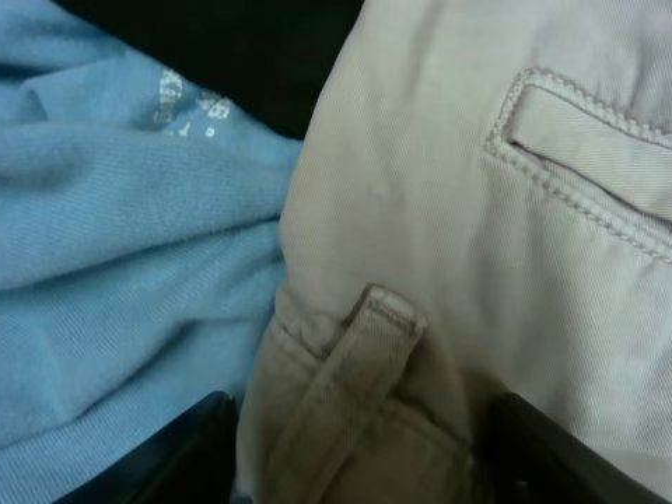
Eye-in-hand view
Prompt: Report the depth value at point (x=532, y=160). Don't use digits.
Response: nine centimetres

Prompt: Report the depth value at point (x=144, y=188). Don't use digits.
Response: nine centimetres

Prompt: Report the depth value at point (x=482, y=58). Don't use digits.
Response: nine centimetres

